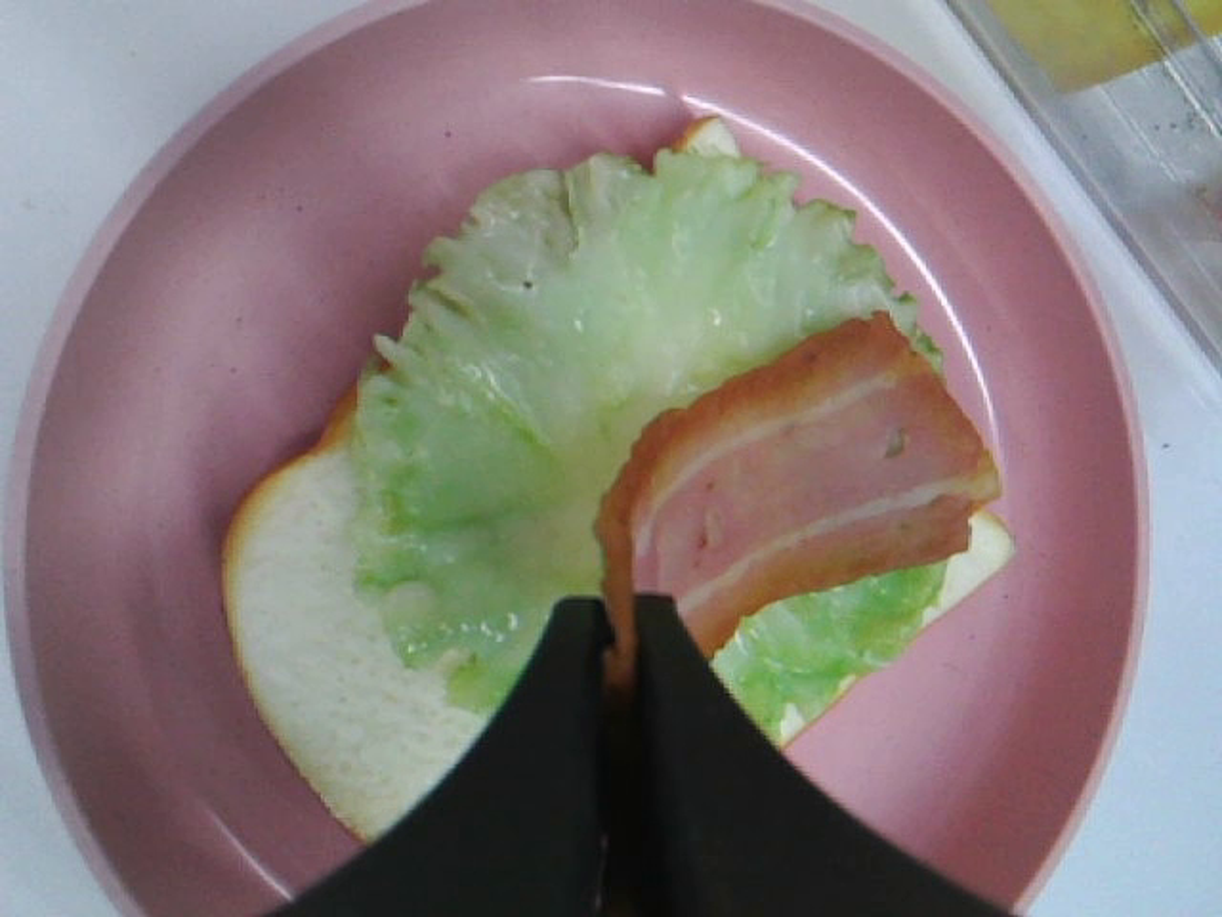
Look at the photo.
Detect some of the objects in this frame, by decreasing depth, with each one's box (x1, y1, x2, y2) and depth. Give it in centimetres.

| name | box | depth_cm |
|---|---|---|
| clear plastic container | [947, 0, 1222, 367] | 19.7 |
| green lettuce leaf | [712, 564, 945, 741] | 18.0 |
| pink plate | [6, 0, 1146, 917] | 17.5 |
| green lettuce leaf | [353, 149, 936, 711] | 17.1 |
| white bread slice | [223, 118, 1014, 841] | 16.4 |

